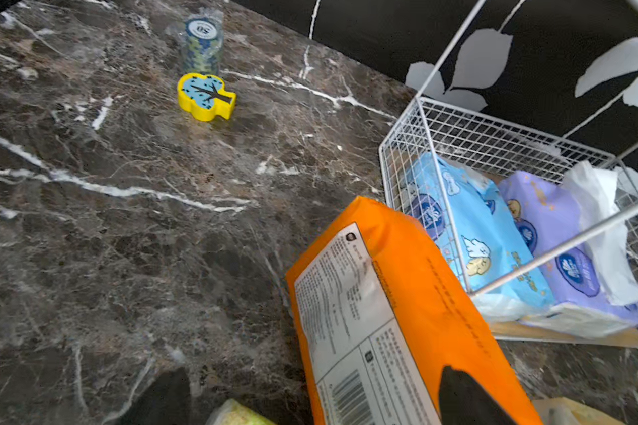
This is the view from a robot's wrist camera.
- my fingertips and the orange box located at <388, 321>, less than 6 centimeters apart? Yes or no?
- No
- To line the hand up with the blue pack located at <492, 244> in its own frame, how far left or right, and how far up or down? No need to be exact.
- To center the blue pack located at <492, 244> on the tool axis, the gripper moves 6 inches right and 3 inches down.
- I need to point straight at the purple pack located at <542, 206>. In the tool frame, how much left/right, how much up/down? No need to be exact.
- In the gripper frame, pointing the fingers straight at the purple pack located at <542, 206> calls for a shift of 8 inches right and 3 inches down.
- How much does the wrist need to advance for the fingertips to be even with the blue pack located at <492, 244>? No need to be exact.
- The forward offset of the blue pack located at <492, 244> from the gripper's fingertips along the tool axis is 7 inches.
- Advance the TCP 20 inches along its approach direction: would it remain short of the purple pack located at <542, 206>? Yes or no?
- No
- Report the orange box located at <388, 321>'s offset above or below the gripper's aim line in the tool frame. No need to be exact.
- In the gripper's frame, the vertical correction needed to align with the orange box located at <388, 321> is 2 inches down.
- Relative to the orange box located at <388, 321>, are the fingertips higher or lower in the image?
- In the image, the fingertips appear lower than the orange box located at <388, 321>.
